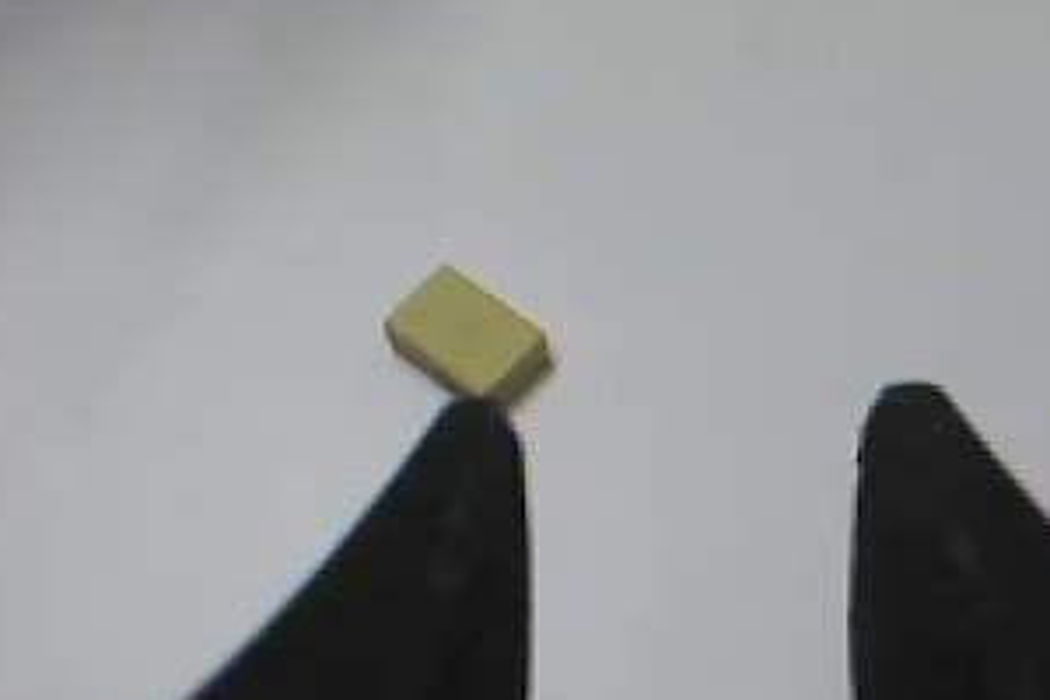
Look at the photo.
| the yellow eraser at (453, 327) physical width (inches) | 0.9 |
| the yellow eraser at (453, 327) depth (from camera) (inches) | 15.1 |
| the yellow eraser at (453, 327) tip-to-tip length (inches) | 1.3 |
